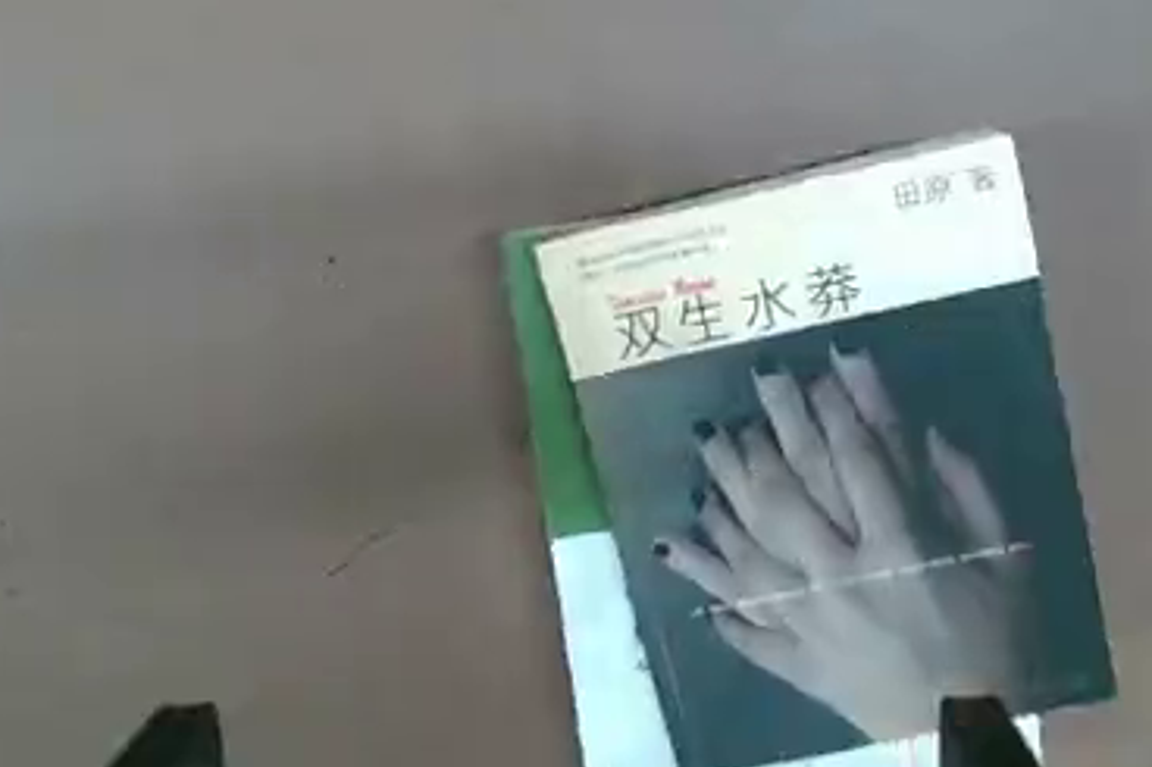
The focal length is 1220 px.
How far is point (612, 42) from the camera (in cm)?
46.3
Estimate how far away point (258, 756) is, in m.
0.50
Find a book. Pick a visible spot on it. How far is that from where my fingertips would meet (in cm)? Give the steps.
Where the fingertips would meet: at (591, 705), depth ≈ 15.6 cm
Book: at (802, 446), depth ≈ 43.1 cm
Forward = object depth − fingertip depth = 43.1 − 15.6 = 27.5 cm
Right of the fingertips ≈ 6.0 cm
Down from the fingertips ≈ 0.4 cm
Straight-line distance = √(forward² + right² + down²) = √(27.5² + 6.0² + 0.4²) = 28.1 cm
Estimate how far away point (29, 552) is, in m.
0.49
